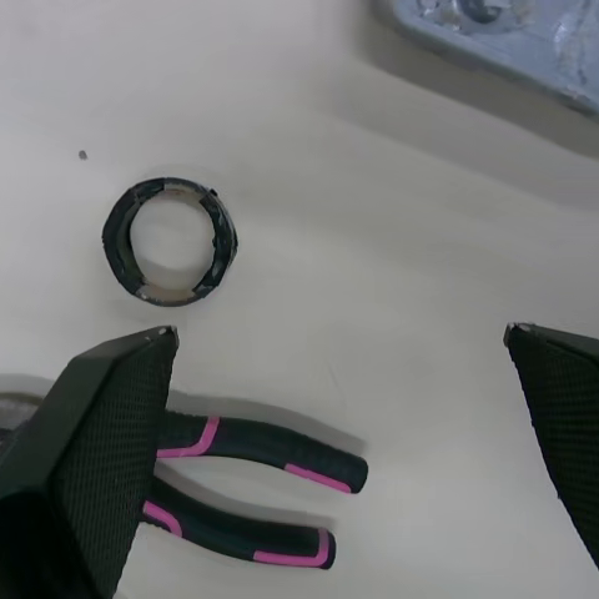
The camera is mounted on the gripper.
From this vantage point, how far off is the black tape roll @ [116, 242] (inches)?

Estimated at 6.6in.

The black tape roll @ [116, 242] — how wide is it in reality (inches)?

1.7in wide.

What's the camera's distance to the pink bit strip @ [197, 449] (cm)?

It's 17.6cm away.

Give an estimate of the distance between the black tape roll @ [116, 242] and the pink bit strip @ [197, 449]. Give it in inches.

Around 3.1in.

